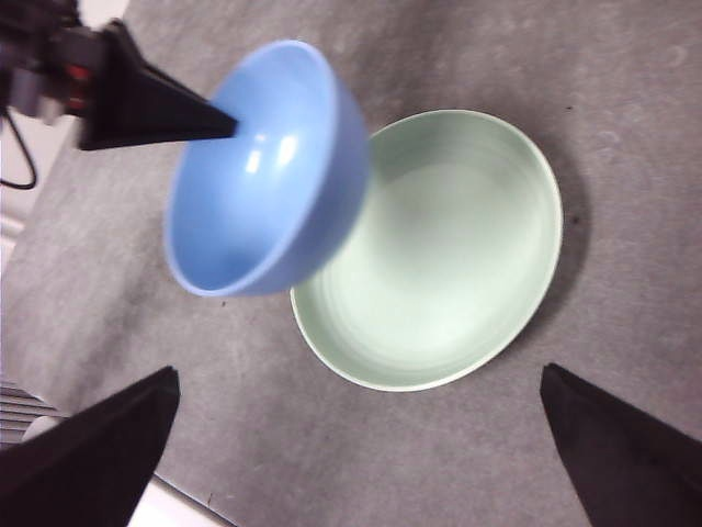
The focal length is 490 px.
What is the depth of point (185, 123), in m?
0.305
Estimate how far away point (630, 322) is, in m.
0.267
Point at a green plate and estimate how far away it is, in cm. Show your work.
Location: (442, 269)
Edges: (369, 386), (506, 123)
Span in the image = √((506 - 369)² + (386 - 123)²) = 297 px
Actual span ≈ 18.8 cm
Depth = focal length × actual span / span in the image = 490 × 18.8 / 297 = 31.0 cm
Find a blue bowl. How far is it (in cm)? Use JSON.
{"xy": [264, 205], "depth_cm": 33.2}
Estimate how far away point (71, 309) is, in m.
0.579
